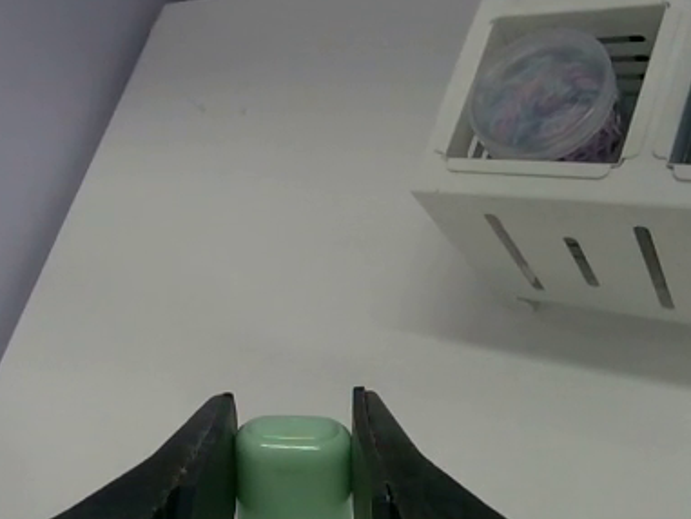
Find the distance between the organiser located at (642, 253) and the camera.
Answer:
The depth is 29.0 centimeters.
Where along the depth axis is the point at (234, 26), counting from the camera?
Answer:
I'd say 68.4 centimeters.
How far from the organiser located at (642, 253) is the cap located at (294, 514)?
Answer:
21.0 centimeters or so.
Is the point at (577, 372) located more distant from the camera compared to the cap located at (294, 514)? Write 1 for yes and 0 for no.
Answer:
1
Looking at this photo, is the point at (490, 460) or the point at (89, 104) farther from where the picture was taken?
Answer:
I think the point at (89, 104).
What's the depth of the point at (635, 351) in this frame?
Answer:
Depth: 36.5 centimeters.
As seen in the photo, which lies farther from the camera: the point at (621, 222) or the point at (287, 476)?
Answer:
Farther: the point at (621, 222)
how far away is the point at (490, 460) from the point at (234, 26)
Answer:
Roughly 48.2 centimeters.
